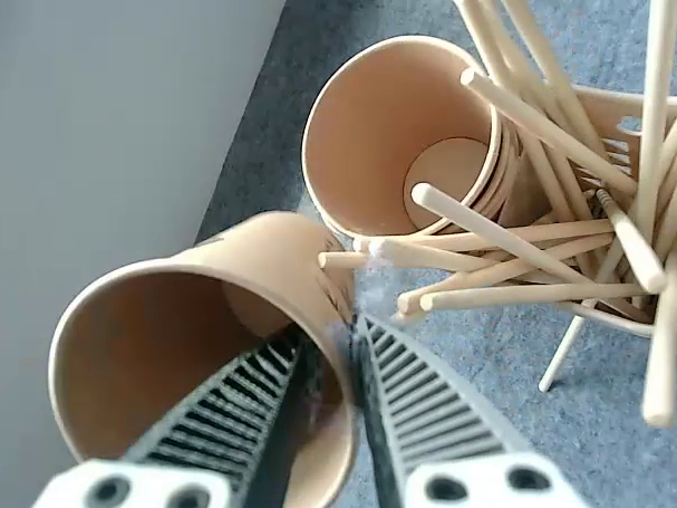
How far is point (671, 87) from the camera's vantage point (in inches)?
11.62

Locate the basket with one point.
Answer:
[627,120]

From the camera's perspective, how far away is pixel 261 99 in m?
0.465

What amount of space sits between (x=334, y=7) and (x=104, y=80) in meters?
0.203

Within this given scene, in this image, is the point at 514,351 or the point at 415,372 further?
the point at 514,351

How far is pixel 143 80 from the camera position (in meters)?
0.394

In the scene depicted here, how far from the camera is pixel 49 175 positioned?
1.187ft

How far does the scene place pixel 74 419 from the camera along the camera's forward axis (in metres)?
0.131

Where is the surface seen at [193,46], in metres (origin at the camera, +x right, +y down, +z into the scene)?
(-0.120, -0.172, 0.418)

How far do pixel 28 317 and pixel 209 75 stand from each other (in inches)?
9.60

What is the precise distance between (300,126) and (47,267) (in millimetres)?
229

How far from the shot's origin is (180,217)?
0.466 meters

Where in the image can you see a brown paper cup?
(174, 341)

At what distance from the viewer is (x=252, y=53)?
0.467 m

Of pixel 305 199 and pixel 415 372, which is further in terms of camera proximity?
pixel 305 199

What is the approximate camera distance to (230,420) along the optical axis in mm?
95

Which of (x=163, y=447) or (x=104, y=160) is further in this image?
(x=104, y=160)

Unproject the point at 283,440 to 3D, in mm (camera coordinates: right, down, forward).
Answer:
(-11, 38, 104)

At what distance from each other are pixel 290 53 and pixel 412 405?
420mm
